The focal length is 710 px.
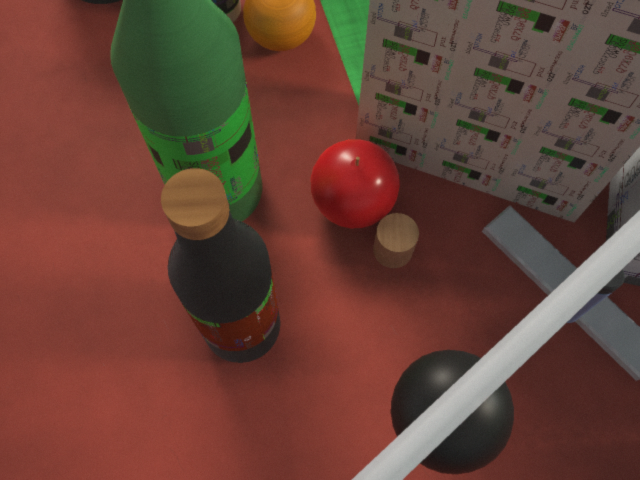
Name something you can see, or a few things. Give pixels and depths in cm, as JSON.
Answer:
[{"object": "bottle", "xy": [220, 269], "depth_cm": 37.9}]

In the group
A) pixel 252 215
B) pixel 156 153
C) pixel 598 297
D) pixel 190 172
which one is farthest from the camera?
pixel 252 215

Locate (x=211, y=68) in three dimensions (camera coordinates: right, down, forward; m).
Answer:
(-0.061, -0.096, 0.397)

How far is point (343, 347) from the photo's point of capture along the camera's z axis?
540 mm

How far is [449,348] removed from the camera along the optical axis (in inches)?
21.26

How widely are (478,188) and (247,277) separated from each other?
0.263 metres

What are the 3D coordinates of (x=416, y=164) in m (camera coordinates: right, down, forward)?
(0.080, -0.063, 0.587)

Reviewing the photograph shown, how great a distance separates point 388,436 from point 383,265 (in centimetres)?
13.2

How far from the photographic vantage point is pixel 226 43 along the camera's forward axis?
40.2 cm

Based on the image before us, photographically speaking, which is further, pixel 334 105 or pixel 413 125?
pixel 334 105

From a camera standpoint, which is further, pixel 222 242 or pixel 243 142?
pixel 243 142

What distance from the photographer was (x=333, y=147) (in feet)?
1.778

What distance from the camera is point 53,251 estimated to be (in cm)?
56.7

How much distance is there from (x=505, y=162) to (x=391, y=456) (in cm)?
32.9

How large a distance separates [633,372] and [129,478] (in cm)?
37.5

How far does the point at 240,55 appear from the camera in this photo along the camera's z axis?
1.377 ft

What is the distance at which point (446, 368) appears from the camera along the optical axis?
0.316 metres

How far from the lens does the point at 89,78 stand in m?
0.628
